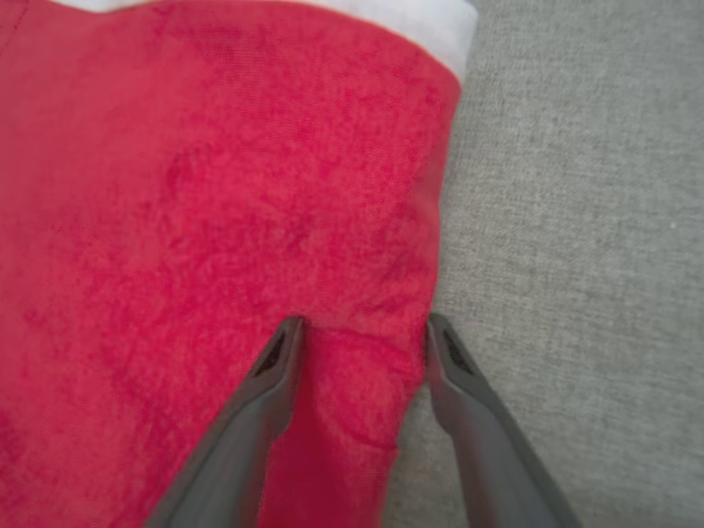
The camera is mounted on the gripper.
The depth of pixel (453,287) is 9.4 centimetres.
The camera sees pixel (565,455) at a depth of 7.7 centimetres.
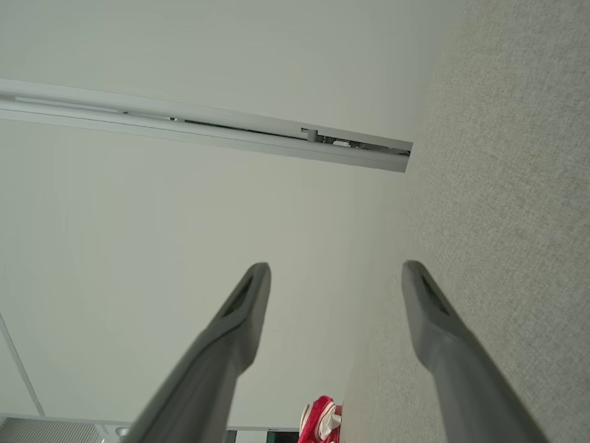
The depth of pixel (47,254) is 81.1 centimetres.
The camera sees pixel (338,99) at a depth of 62.5 centimetres.
